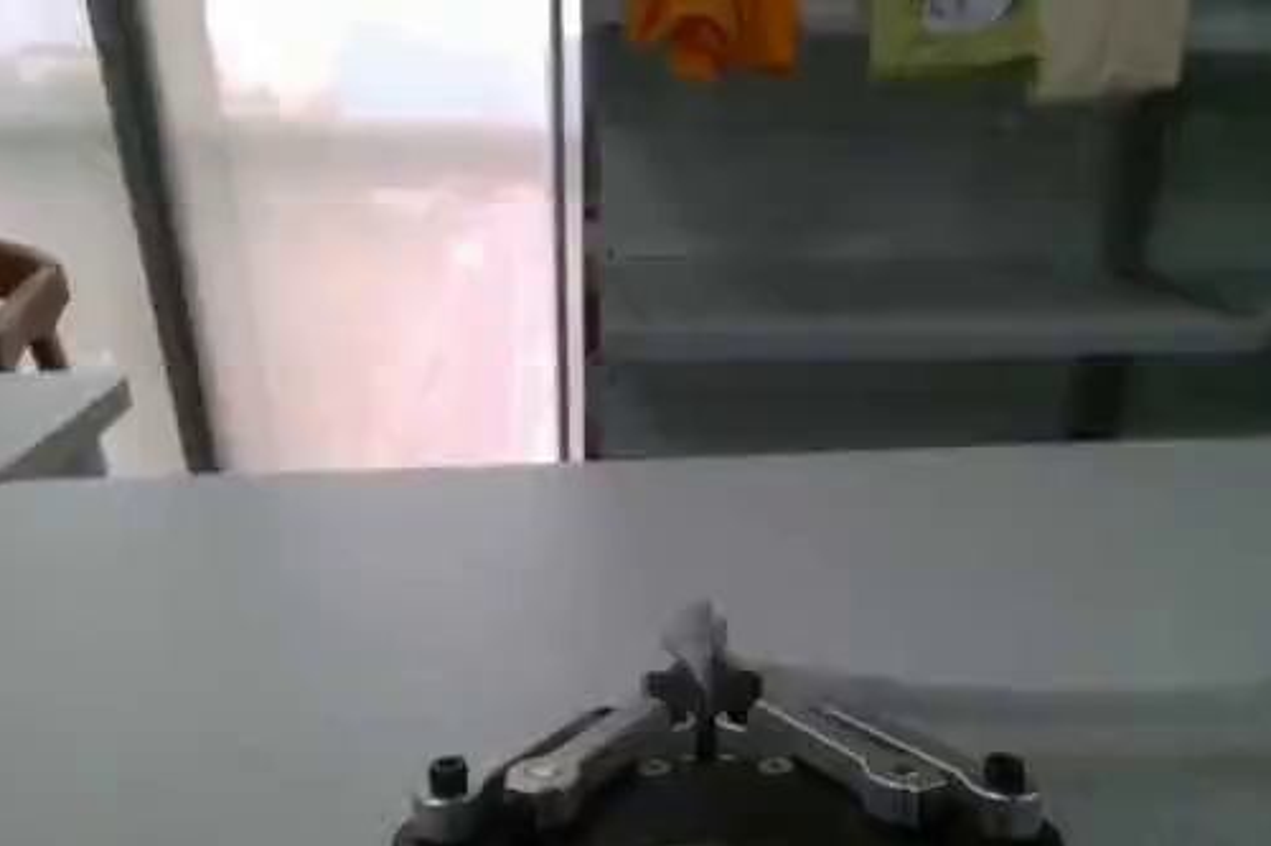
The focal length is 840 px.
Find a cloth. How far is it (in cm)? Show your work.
Position in the image: (723, 44)
Edges: (631, 40), (796, 40)
Span in the image = 796 − 631 = 165 px
Actual span ≈ 17.5 cm
Depth = focal length × actual span / span in the image = 840 × 17.5 / 165 = 89.1 cm
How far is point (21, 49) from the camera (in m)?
1.34
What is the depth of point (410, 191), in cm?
145.0
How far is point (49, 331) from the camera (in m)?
1.15
